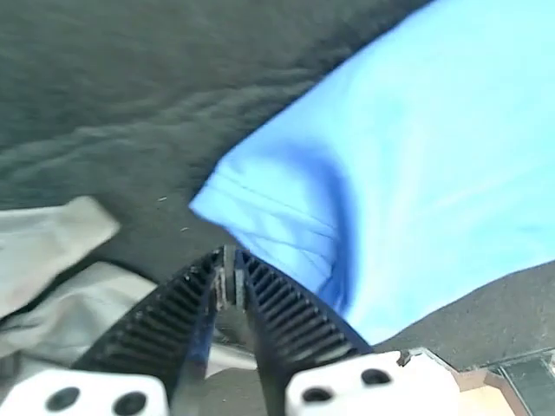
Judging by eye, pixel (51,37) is 13 cm from the camera.
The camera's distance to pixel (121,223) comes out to 18 cm.
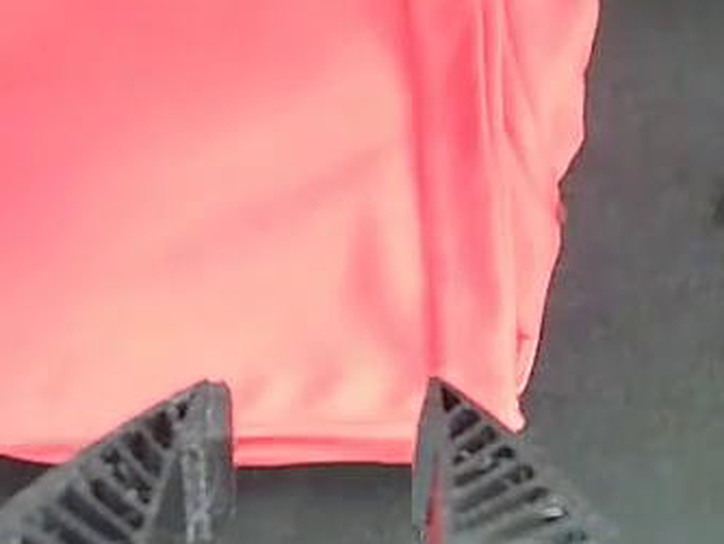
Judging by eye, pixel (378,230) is 22 cm from the camera.
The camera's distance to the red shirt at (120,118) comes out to 21 cm.
